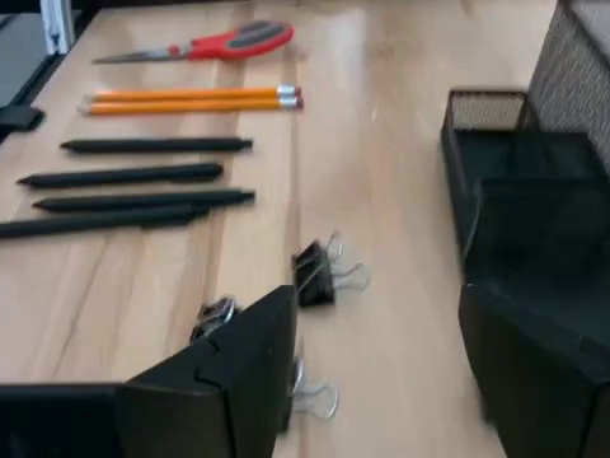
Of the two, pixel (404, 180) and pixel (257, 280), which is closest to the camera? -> Pixel (257, 280).
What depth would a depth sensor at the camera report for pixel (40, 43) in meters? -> 0.456 m.
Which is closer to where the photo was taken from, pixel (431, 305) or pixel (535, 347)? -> Pixel (535, 347).
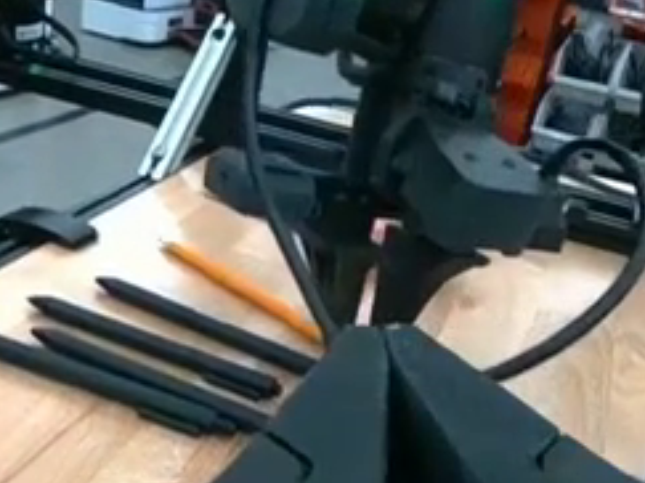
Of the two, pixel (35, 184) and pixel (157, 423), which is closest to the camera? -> Pixel (157, 423).
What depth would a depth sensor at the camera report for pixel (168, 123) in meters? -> 0.634 m.
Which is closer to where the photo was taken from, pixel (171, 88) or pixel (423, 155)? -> Pixel (423, 155).
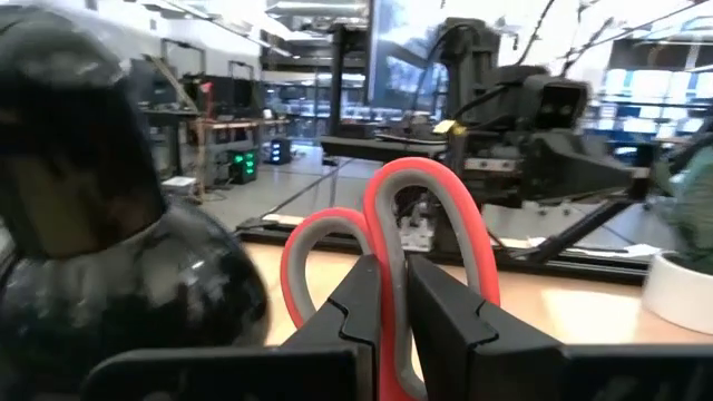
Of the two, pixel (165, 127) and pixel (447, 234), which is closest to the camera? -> Pixel (447, 234).
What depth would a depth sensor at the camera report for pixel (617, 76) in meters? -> 4.457 m.
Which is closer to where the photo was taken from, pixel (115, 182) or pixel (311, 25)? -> Pixel (115, 182).
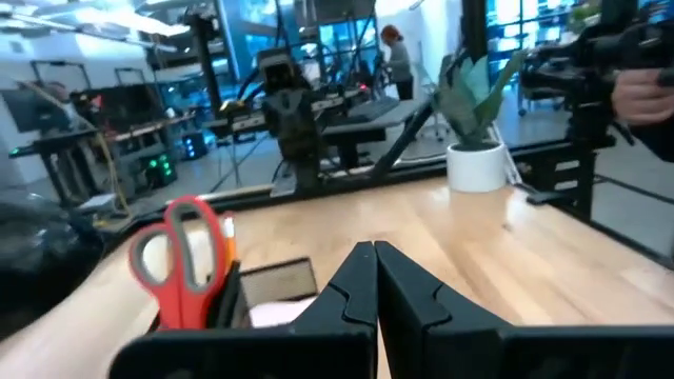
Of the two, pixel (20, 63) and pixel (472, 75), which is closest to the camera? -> Pixel (472, 75).
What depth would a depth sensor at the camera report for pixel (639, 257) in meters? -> 0.348 m.
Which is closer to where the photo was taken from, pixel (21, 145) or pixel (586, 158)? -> Pixel (586, 158).
